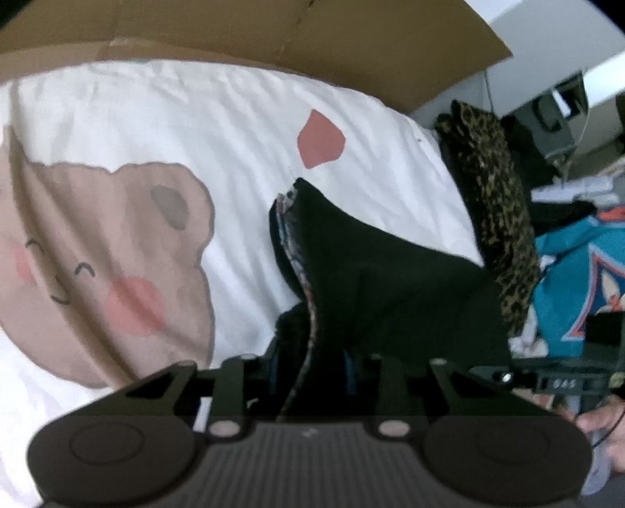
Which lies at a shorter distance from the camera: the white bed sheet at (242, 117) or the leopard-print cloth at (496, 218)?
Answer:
the white bed sheet
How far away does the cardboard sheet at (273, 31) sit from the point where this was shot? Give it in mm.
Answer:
261mm
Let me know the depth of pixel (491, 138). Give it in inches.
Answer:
15.2in
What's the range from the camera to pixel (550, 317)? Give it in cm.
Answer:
40.8cm
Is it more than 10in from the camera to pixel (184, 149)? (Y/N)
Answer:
N
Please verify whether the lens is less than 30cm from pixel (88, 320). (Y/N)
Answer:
Y
